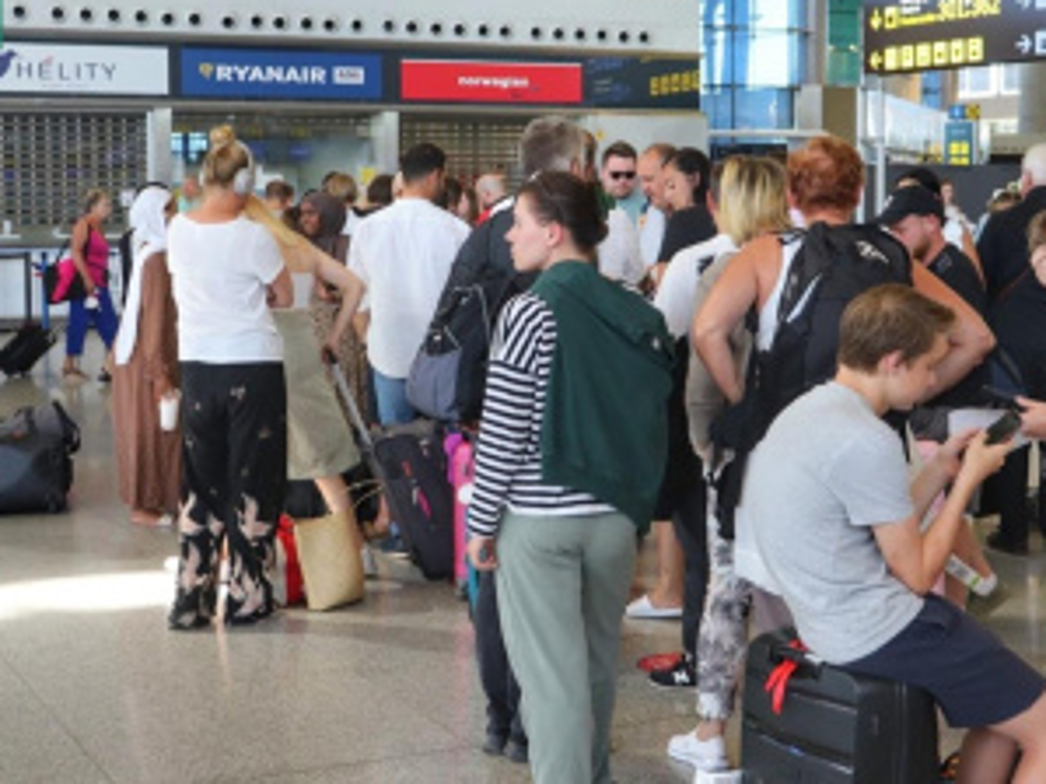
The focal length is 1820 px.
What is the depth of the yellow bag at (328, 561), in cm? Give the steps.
Edge pixels: (323, 515), (340, 608)
Actual size ≈ 36.5 cm
Size in pixels = √((340 − 323)² + (608 − 515)²) = 95 px
Distance from the camera = focal length × actual size / size in pixels = 1820 × 36.5 / 95 = 699.3 cm
